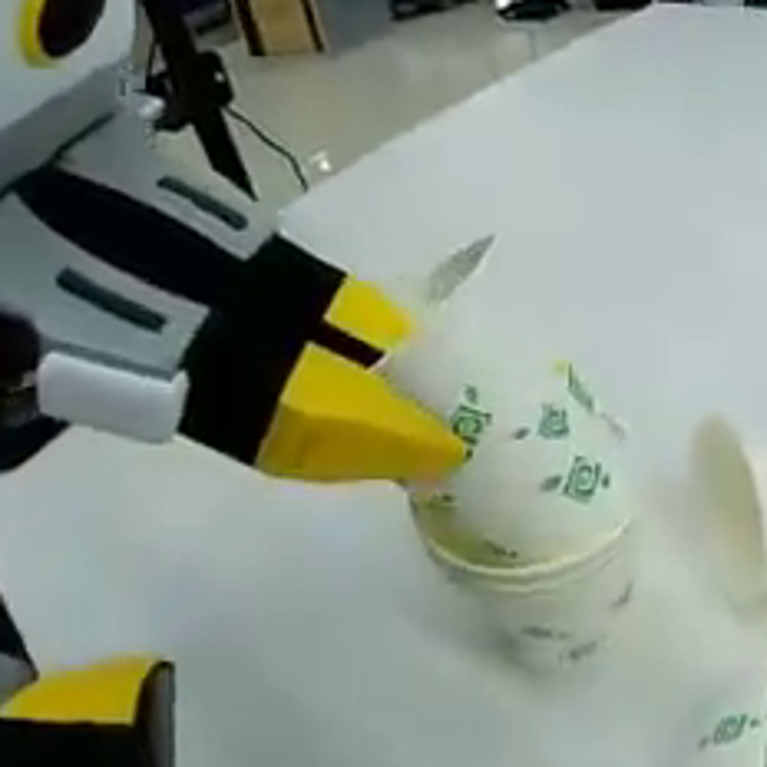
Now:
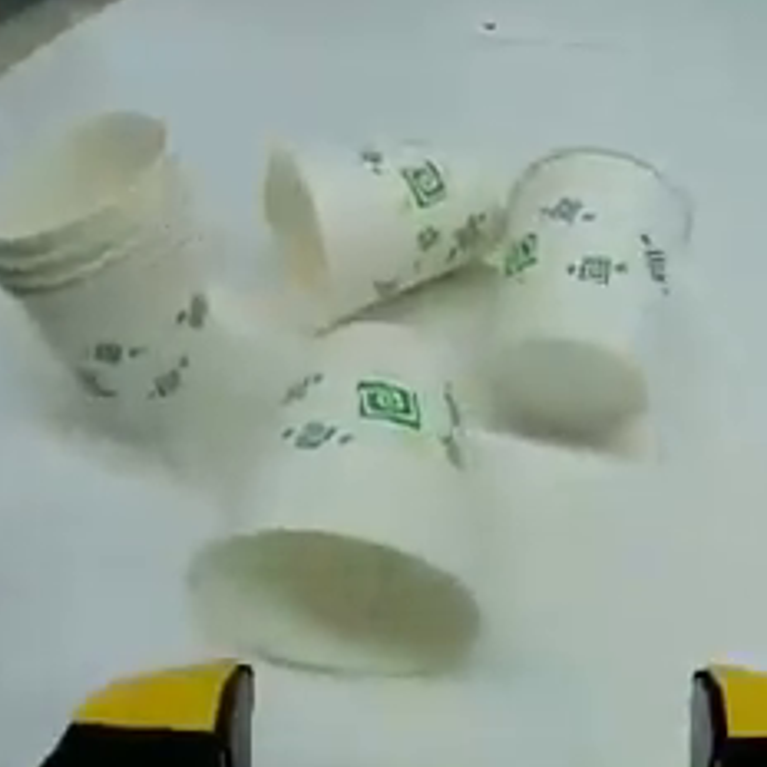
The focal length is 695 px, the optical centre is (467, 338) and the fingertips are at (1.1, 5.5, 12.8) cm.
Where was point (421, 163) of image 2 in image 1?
out of view
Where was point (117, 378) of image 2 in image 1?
[537, 645]
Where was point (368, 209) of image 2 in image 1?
out of view
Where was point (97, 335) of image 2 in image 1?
[528, 621]
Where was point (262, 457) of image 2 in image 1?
out of view
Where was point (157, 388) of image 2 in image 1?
[572, 652]
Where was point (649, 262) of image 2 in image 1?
out of view
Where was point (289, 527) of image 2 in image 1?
out of view
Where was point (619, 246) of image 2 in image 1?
out of view
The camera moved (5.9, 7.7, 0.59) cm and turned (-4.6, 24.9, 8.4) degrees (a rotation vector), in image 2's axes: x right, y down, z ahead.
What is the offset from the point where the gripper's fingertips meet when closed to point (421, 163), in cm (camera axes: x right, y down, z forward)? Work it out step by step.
In image 1: out of view, so can't triangulate
Depth ~ 26.5 cm
Right of the camera = (x - centre x) * depth / focal length = (421 - 467) * 26.5 / 695 = -1.8 cm
Down from the camera = (y - centre y) * depth / focal length = (163 - 338) * 26.5 / 695 = -6.7 cm
Offset = (right, down, depth) - fingertips = (-1.8, -6.7, 26.5) - (1.1, 5.5, 12.8) = (-2.9, -12.2, 13.7) cm
Between the fingers? no
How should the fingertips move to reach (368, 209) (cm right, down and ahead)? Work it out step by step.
In image 1: out of view, so can't triangulate
Depth ~ 24.9 cm
Right of the camera = (x - centre x) * depth / focal length = (368 - 467) * 24.9 / 695 = -3.5 cm
Down from the camera = (y - centre y) * depth / focal length = (209 - 338) * 24.9 / 695 = -4.6 cm
Offset = (right, down, depth) - fingertips = (-3.5, -4.6, 24.9) - (1.1, 5.5, 12.8) = (-4.6, -10.1, 12.1) cm
Between the fingers? no
